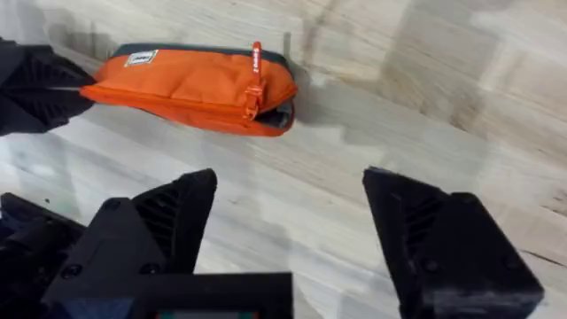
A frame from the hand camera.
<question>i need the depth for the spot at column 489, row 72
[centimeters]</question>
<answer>32.3 centimeters</answer>
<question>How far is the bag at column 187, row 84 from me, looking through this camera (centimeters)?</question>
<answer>31.4 centimeters</answer>
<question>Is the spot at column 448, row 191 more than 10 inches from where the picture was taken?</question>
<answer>yes</answer>
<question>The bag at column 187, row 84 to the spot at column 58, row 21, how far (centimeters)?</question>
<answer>23.2 centimeters</answer>
